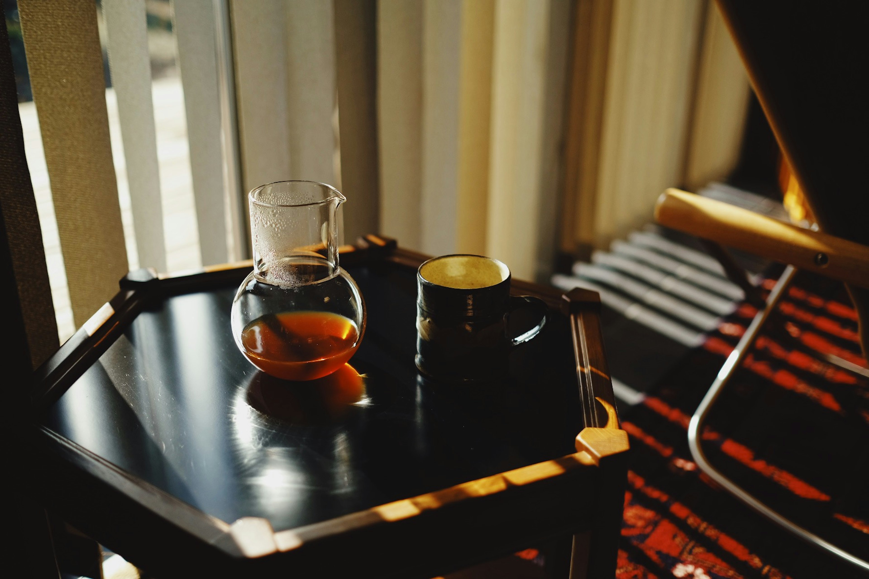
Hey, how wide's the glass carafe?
3.4 inches.
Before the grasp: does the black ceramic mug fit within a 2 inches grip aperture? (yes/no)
No.
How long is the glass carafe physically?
5.8 inches.
